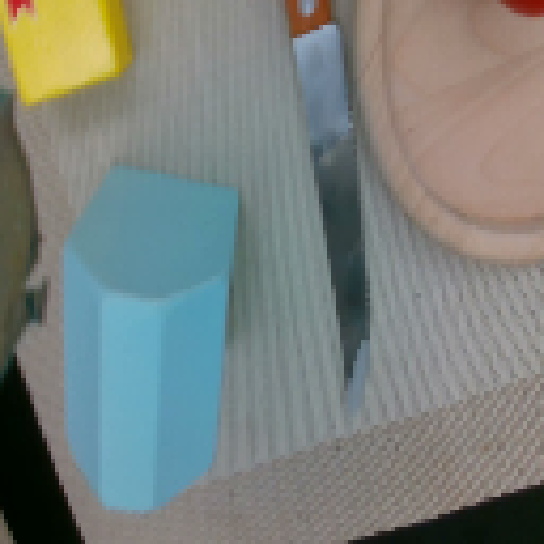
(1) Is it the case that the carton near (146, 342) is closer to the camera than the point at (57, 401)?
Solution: yes
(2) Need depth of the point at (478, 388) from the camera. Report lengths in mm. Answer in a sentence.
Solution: The point at (478, 388) has a depth from the camera of 216 millimeters.
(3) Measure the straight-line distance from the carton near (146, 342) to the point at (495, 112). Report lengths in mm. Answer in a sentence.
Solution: The actual distance between the carton near (146, 342) and the point at (495, 112) is close to 135 millimeters.
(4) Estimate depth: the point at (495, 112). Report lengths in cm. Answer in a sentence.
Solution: The point at (495, 112) lies at roughly 18.6 centimeters from the camera.
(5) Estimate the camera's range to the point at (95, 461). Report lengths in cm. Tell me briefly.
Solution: The point at (95, 461) is at a depth of 16.2 centimeters.
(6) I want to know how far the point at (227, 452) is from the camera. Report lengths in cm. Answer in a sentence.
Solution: The point at (227, 452) lies at roughly 22.9 centimeters from the camera.
